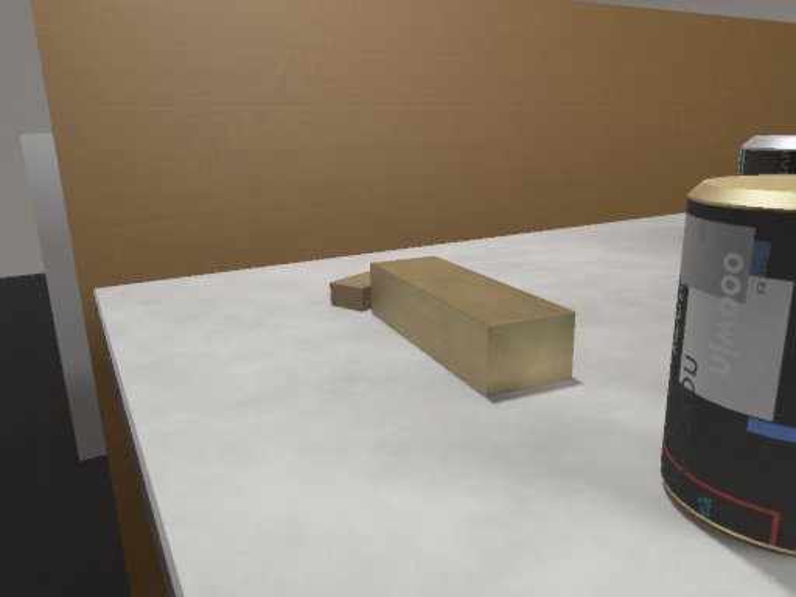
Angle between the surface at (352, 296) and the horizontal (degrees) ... 89 deg
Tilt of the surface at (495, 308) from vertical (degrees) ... 90 deg
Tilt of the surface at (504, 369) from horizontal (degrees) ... 90 deg
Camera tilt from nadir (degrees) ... 74 deg
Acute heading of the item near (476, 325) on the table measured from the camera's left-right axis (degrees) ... 67 deg
